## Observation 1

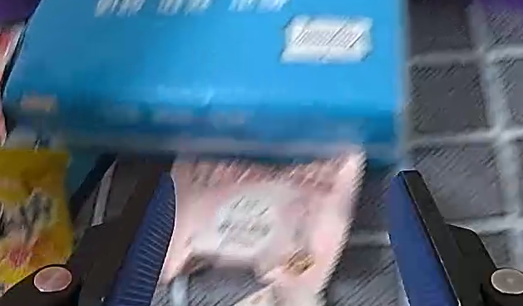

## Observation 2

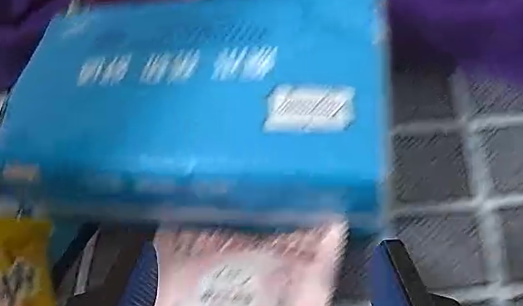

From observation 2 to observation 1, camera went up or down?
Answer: down
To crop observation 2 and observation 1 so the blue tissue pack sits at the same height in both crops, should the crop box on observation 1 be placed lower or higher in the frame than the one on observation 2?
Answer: higher
